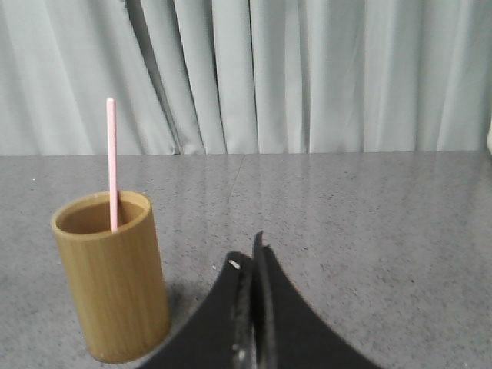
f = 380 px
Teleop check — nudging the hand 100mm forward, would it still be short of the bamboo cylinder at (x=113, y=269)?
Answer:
yes
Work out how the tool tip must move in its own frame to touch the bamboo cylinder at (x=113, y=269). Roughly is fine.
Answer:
left 108mm, down 106mm, forward 160mm
